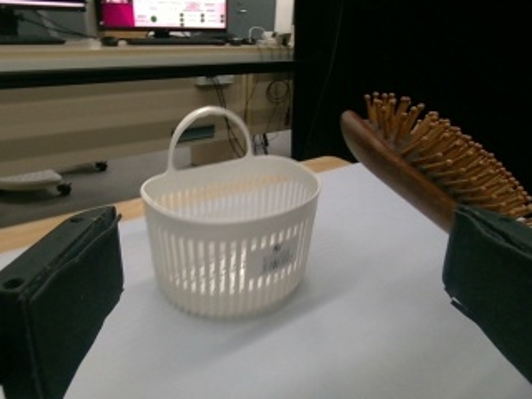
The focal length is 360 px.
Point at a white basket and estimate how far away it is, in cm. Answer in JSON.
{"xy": [231, 208], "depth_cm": 38.1}
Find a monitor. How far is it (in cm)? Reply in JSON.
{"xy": [158, 17], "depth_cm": 165.3}
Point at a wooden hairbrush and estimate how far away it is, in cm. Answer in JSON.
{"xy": [428, 160], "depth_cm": 17.8}
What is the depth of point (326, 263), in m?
0.39
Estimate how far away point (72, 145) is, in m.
1.38
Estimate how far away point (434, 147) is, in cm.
17.8
